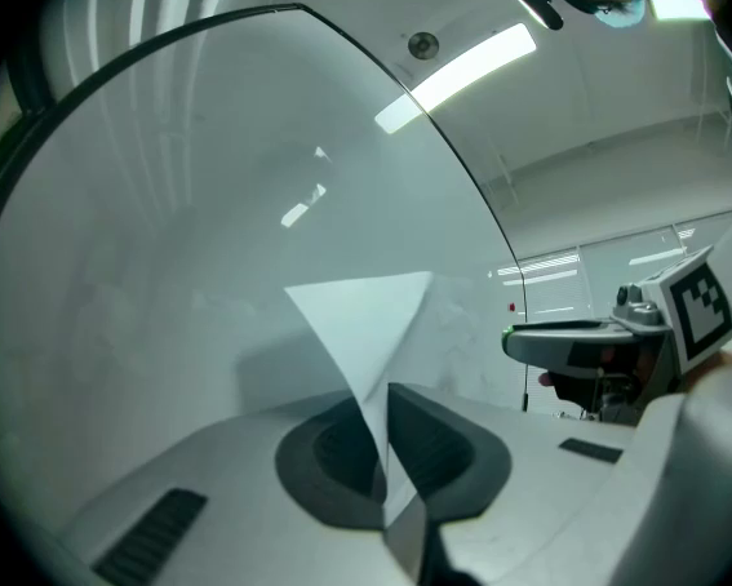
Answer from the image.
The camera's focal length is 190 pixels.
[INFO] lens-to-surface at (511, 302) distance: 51cm
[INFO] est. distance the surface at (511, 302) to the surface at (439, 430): 62cm
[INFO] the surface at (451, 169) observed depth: 32cm
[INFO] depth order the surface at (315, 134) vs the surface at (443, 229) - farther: the surface at (443, 229)
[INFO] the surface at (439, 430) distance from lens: 6cm
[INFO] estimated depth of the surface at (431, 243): 22cm
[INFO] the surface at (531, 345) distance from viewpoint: 12cm
